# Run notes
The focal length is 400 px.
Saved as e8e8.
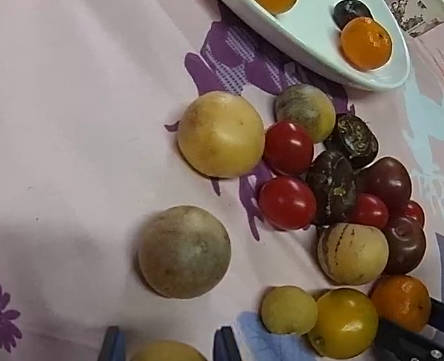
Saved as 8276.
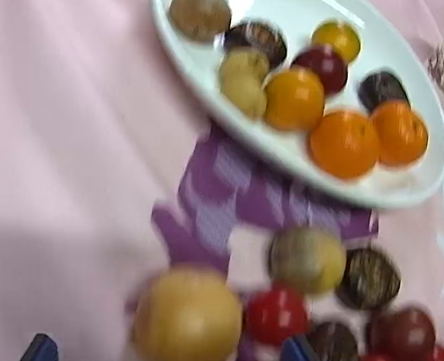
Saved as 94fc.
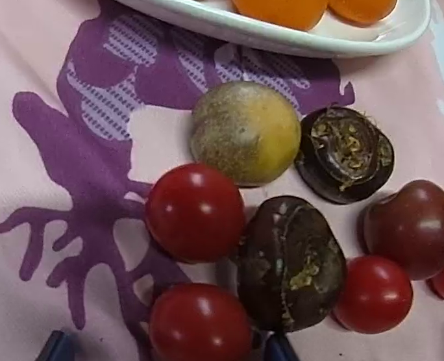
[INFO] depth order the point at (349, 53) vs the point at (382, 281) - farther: the point at (349, 53)
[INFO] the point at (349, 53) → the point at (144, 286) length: 5 in
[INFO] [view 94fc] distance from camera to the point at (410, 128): 8 in
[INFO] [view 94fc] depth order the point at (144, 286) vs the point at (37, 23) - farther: the point at (37, 23)
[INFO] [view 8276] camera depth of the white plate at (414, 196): 9 in
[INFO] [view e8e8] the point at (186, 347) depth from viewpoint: 4 in
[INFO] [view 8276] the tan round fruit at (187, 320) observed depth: 6 in
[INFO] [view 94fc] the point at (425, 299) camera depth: 6 in
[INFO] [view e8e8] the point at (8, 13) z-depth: 7 in
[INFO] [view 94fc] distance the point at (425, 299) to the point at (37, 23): 8 in
